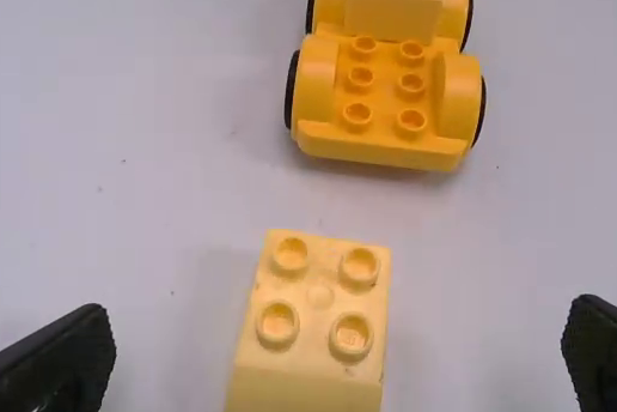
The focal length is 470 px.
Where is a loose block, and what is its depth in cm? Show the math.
Location: (309, 381)
Opposite edges: (240, 332), (385, 347)
Size in the image = sqrt((385 - 240)^2 + (347 - 332)^2) = 146 px
Physical size: about 3.1 cm
Depth = focal length * physical size / size in the image = 470 * 3.1 / 146 = 10.0 cm
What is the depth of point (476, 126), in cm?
13.8
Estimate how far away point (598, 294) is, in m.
0.134
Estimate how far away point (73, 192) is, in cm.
13.9
